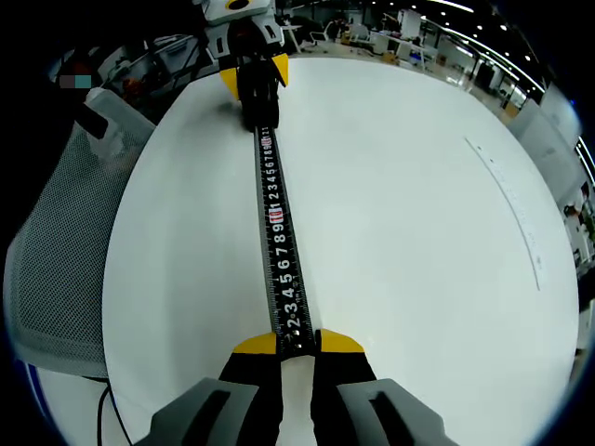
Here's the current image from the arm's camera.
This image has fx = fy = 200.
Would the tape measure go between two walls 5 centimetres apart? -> yes
